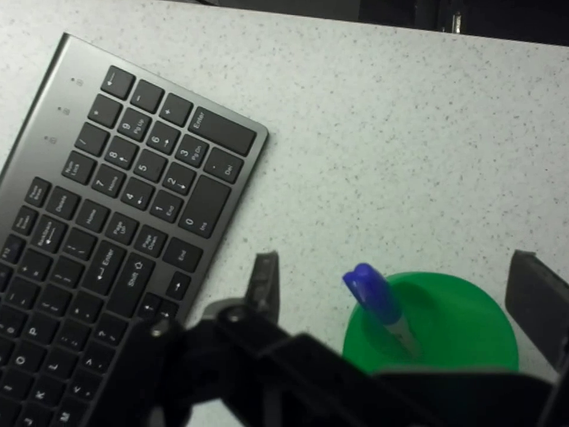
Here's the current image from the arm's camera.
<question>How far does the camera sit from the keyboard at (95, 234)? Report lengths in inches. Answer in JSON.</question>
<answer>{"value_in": 10.9}</answer>
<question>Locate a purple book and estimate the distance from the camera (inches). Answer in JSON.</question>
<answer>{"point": null, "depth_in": null}</answer>
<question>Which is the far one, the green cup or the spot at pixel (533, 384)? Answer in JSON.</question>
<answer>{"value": "green cup"}</answer>
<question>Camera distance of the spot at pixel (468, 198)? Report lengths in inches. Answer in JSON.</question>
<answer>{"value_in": 10.6}</answer>
